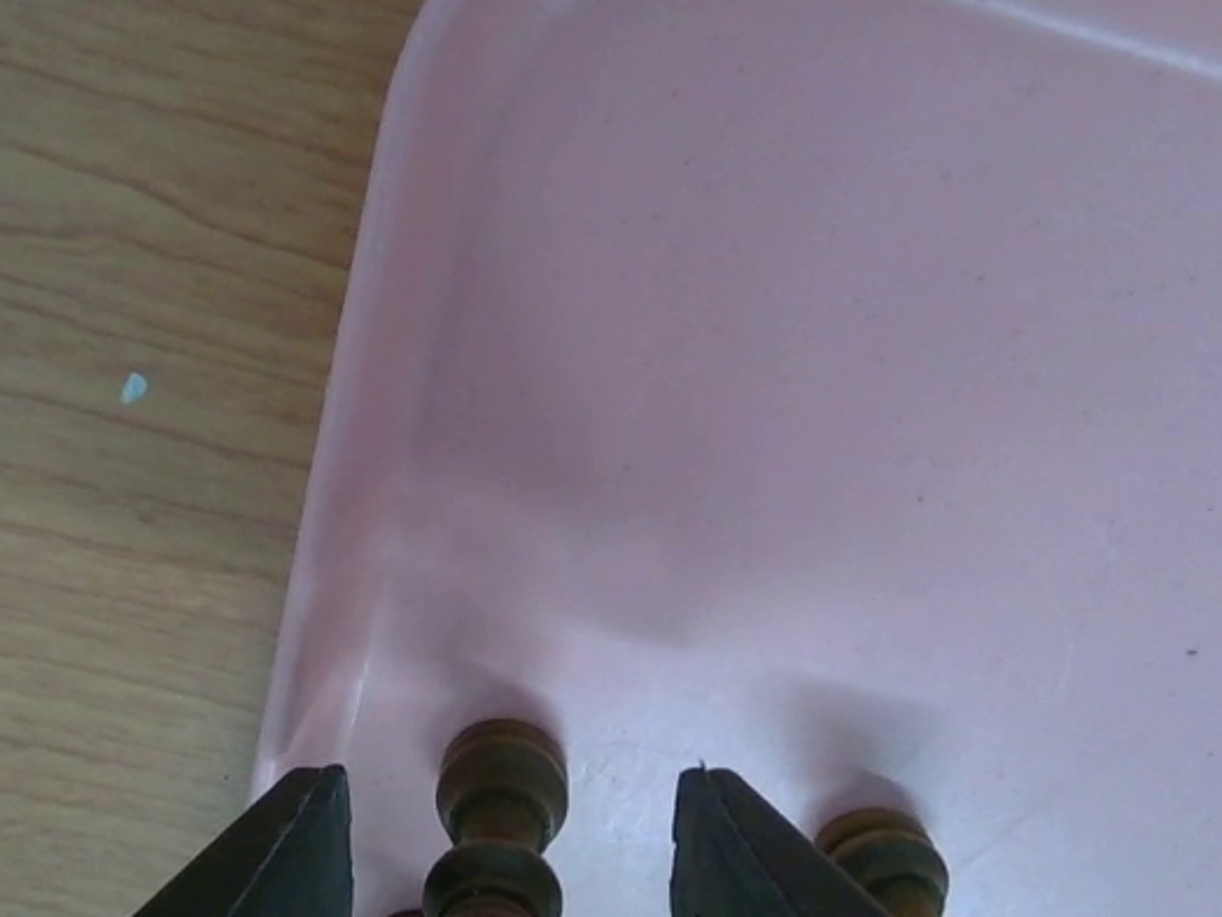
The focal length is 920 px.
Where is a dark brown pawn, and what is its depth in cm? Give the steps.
Pixel: (495, 899)
Endpoints: (428, 883), (560, 889)
Apparent size = √((560 - 428)² + (889 - 883)²) = 132 px
True size ≈ 1.4 cm
Distance = focal length × true size / apparent size = 920 × 1.4 / 132 = 9.8 cm
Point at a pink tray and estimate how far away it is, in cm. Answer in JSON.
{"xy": [794, 428], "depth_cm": 10.4}
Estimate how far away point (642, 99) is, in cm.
9.4
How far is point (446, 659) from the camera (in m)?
0.114
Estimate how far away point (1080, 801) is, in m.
0.118
